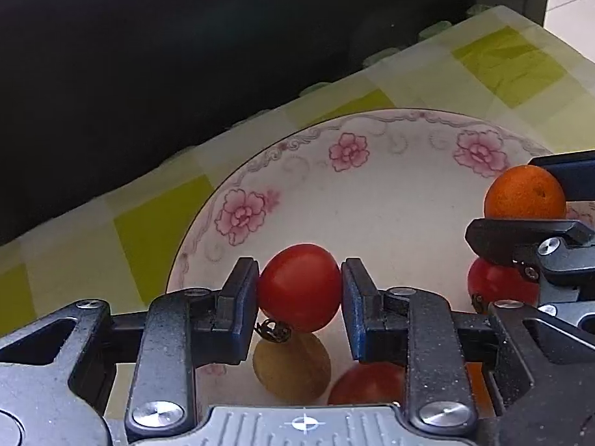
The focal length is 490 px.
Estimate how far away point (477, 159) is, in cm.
21.5
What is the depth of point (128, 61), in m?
0.216
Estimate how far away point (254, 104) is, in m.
0.276
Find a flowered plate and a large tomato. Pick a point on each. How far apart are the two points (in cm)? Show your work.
Flowered plate: at (383, 186), depth: about 22.4 cm
Large tomato: at (300, 283), depth: about 14.0 cm
Difference across the image: about 4.5 cm
Depth difference = 22.4 - 14.0 = 8.4 cm
Total distance = sqrt(difference across the image^2 + depth difference^2) = sqrt(4.5^2 + 8.4^2) = 9.5 cm
